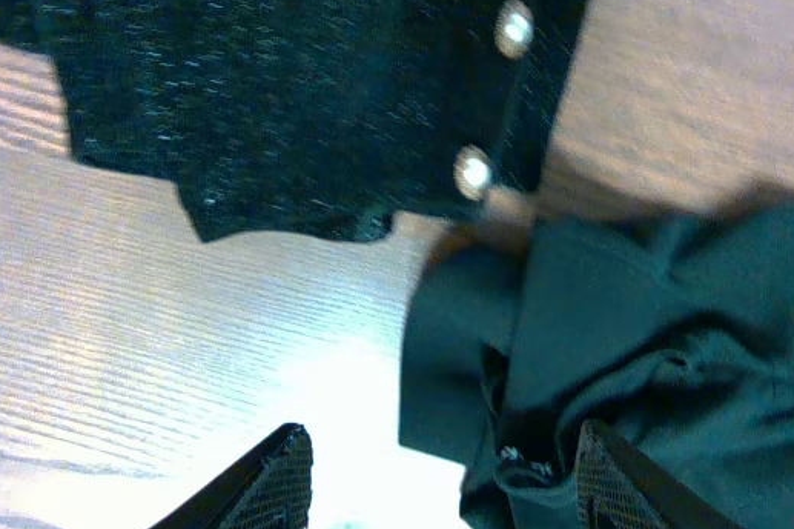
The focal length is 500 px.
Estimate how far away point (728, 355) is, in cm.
26.1
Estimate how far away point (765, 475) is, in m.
0.291
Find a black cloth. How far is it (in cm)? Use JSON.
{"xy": [297, 100], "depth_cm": 25.0}
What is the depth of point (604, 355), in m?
0.246
